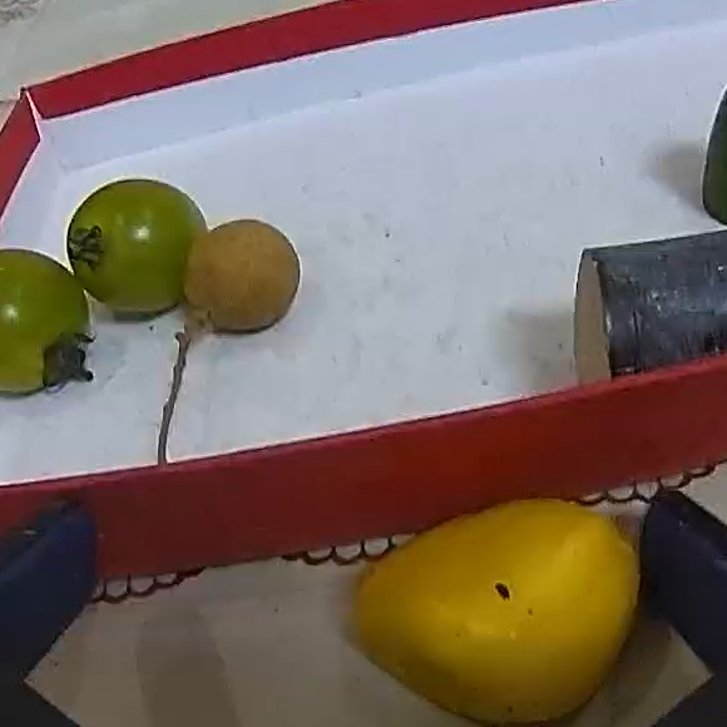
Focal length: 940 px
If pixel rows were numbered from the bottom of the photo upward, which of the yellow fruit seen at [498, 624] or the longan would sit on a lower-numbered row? The yellow fruit.
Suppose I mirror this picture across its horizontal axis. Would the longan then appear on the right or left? Left.
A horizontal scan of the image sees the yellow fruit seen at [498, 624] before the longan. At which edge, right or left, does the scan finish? Left.
